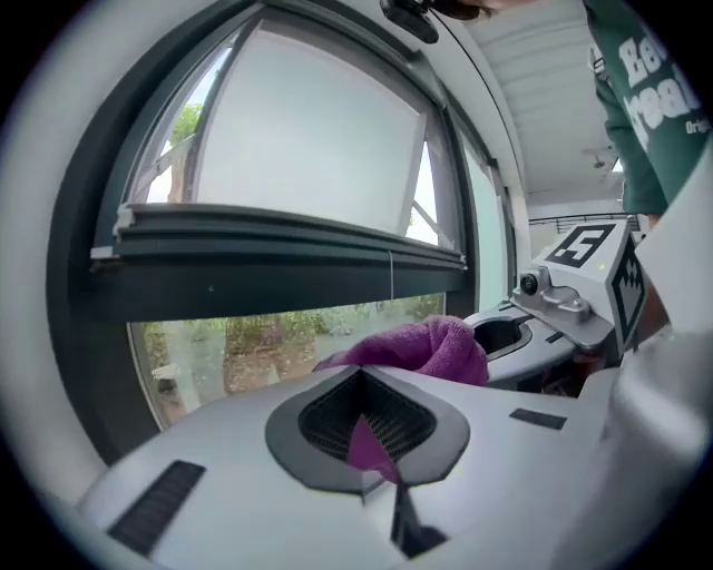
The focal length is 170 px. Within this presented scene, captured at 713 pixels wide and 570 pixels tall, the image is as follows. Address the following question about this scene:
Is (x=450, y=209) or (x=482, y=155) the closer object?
(x=450, y=209)

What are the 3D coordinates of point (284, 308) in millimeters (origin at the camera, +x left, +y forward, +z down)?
(97, 210, 33)

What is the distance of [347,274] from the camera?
0.262 meters

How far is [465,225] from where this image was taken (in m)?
0.525

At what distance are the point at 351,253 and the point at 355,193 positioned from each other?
0.298 meters

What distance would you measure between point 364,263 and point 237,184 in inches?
12.40

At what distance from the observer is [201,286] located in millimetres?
150

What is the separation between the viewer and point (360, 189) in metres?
0.466

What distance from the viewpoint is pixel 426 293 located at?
404 mm

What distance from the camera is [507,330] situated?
0.377 ft

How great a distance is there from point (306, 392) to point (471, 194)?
747 mm

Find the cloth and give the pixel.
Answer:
(368, 443)

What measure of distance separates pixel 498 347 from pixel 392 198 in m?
0.561

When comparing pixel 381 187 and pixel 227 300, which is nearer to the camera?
pixel 227 300

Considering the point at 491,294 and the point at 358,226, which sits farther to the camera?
the point at 491,294

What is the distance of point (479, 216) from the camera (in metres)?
0.953

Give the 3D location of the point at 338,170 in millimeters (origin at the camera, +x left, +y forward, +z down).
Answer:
(56, 418, -318)

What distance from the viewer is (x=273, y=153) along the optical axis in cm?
31.5
